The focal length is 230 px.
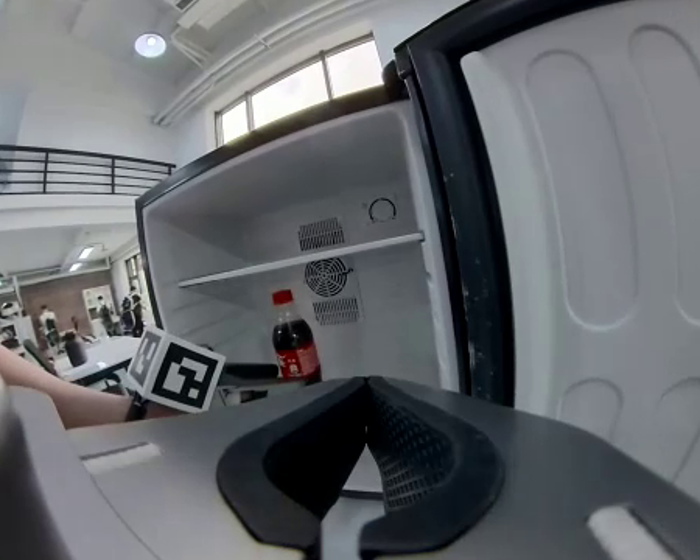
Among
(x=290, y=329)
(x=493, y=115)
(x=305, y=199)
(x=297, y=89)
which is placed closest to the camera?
(x=493, y=115)

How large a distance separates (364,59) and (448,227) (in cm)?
422.7

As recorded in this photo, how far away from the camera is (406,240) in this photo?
8.61 inches

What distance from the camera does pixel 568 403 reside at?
99 mm

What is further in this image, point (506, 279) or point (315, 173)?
point (315, 173)

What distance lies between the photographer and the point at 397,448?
79mm

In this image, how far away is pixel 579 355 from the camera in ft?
0.30

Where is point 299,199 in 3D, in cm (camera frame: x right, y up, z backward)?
(-9.0, 14.0, -39.6)

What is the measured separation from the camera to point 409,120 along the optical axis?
165mm

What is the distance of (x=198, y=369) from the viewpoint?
208 mm

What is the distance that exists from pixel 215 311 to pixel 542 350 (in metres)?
0.43

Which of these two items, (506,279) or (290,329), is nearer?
(506,279)

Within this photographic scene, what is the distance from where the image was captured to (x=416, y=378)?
0.41 m

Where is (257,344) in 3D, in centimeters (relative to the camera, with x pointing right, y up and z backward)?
(-19.0, -13.3, -46.5)

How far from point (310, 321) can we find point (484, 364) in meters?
0.37

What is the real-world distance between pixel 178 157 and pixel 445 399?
610.2 centimetres

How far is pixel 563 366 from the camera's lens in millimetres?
99

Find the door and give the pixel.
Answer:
(660, 182)
